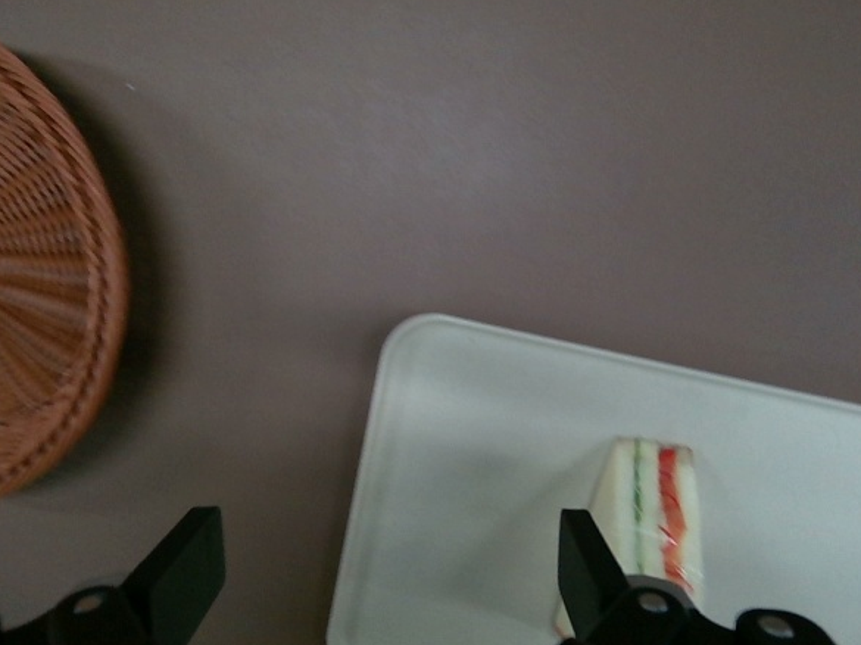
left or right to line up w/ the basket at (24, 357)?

Looks like left.

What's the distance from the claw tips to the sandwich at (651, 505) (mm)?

Looks like 233 millimetres.

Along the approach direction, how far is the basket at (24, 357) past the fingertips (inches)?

Still 7.8 inches.

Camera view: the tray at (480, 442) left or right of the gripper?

right

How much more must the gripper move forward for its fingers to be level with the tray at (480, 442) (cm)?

About 20.0 centimetres.

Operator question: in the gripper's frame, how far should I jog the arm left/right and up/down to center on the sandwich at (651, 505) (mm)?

You'd move 141 millimetres right and 80 millimetres down.

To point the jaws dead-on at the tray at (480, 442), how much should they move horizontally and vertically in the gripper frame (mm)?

Move 41 millimetres right and 52 millimetres down.

